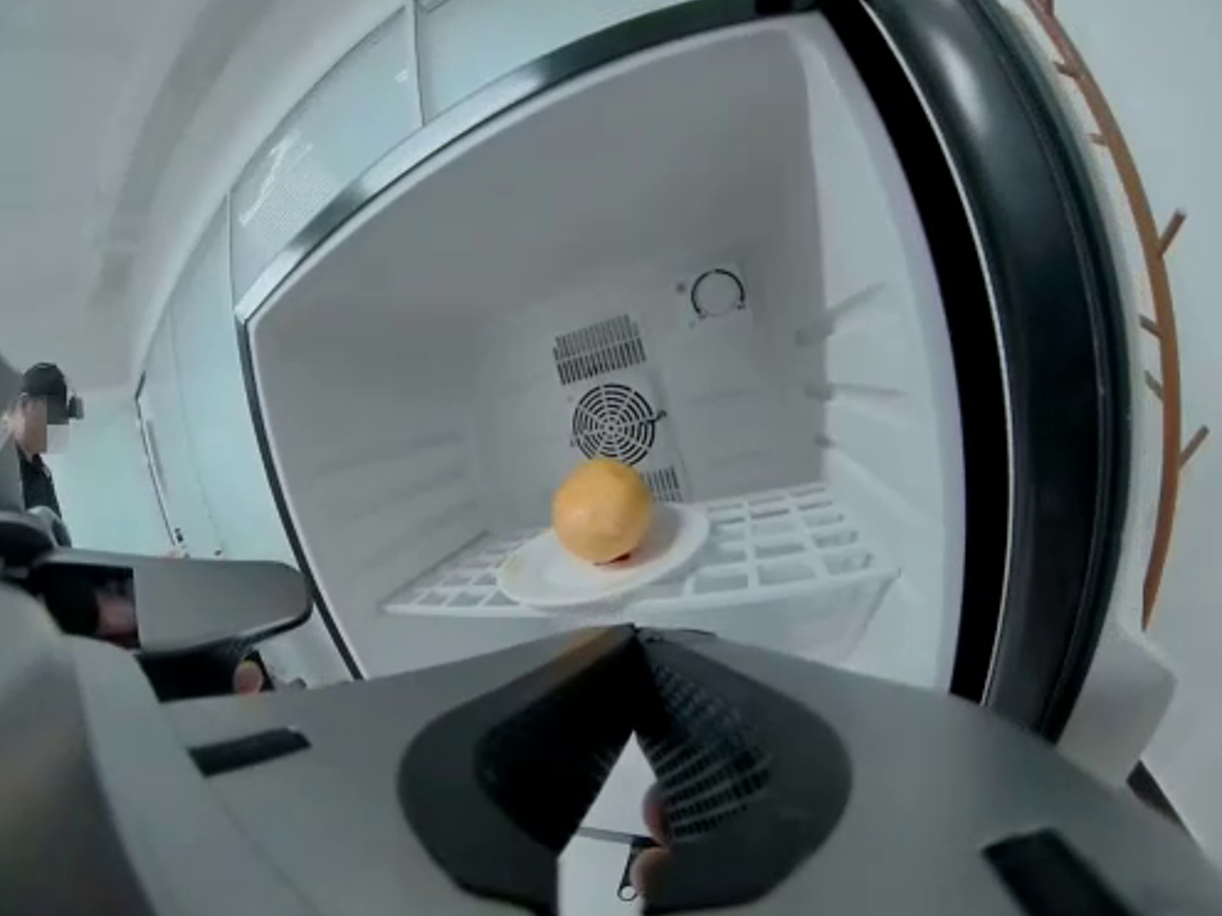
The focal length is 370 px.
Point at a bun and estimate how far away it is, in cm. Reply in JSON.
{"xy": [603, 509], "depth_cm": 21.8}
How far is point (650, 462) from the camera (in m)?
0.345
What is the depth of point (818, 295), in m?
0.187
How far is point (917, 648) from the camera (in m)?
0.133
